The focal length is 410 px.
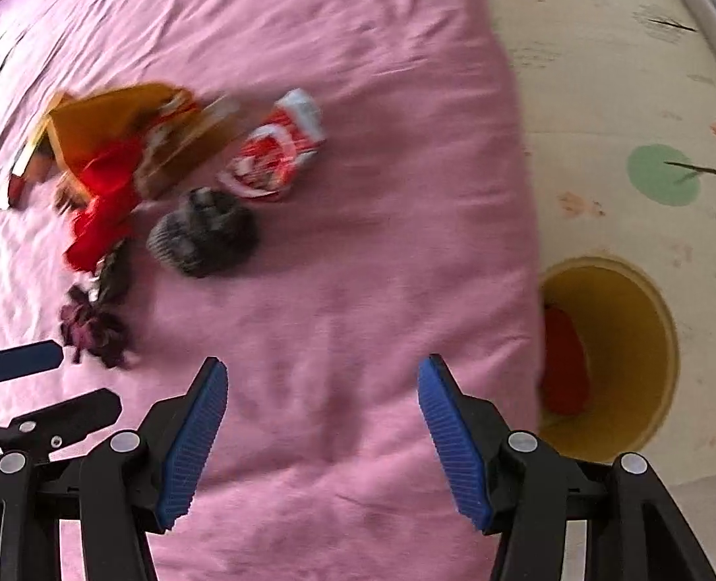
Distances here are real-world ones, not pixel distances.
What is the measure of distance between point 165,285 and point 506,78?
342mm

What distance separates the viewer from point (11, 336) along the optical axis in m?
0.34

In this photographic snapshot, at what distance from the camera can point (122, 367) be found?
292 millimetres

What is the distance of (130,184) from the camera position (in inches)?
11.59

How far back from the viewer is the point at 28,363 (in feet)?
0.58

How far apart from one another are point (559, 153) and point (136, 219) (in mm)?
815

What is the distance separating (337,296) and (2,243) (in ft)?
1.56

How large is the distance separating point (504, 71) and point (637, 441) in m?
0.47

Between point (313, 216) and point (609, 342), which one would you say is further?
point (609, 342)

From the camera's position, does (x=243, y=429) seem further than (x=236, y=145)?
No

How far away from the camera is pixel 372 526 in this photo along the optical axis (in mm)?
226

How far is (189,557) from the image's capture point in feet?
0.77

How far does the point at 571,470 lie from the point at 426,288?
190 mm

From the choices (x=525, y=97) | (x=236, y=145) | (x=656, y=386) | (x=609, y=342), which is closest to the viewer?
(x=236, y=145)

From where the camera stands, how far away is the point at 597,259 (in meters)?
0.47

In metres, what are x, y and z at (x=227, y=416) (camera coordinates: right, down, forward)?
(-0.090, 0.090, 0.265)

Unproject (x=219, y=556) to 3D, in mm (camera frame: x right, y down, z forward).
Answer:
(-93, 194, 232)

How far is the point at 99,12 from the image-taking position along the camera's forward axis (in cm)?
45.7

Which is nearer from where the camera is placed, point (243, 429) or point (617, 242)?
point (243, 429)

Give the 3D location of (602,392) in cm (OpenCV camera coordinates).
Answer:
(43.4, 18.5, 60.5)

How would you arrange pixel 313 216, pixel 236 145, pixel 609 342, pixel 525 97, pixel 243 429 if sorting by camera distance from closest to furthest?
pixel 243 429 → pixel 313 216 → pixel 236 145 → pixel 609 342 → pixel 525 97

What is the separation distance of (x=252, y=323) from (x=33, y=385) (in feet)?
0.93

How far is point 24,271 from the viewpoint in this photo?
35.6 cm
